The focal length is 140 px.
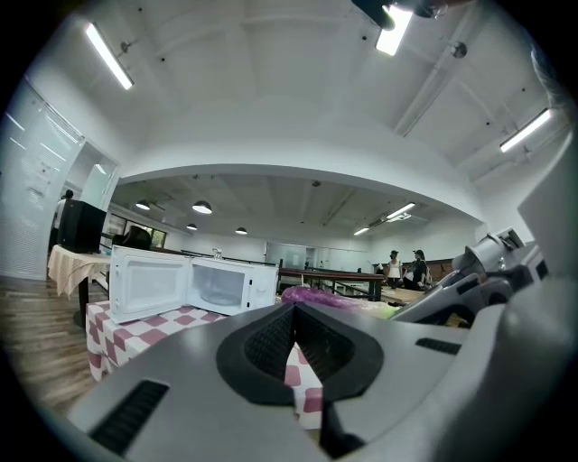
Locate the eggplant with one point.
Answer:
[311, 296]

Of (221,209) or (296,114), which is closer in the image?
(296,114)

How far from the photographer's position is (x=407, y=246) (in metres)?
3.825

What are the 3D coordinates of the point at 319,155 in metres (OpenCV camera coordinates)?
(0.350, -0.967, 1.551)

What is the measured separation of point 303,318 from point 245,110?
103.88 inches

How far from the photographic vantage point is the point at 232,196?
156.58 inches

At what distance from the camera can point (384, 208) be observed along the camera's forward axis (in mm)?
3681

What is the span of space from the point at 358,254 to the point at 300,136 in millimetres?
4541

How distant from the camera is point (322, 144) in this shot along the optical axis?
1581mm

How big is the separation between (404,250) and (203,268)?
5.447 meters

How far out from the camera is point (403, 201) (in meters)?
3.156

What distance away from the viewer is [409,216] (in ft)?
10.881

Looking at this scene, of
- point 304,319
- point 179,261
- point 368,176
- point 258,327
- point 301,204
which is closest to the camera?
point 258,327

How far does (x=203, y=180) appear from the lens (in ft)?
10.812

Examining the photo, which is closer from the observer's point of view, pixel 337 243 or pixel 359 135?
pixel 359 135

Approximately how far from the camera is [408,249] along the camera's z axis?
3.769 metres

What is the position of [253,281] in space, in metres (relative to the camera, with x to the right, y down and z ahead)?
(-0.159, 0.203, 0.543)

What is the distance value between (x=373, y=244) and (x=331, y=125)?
14.972 ft
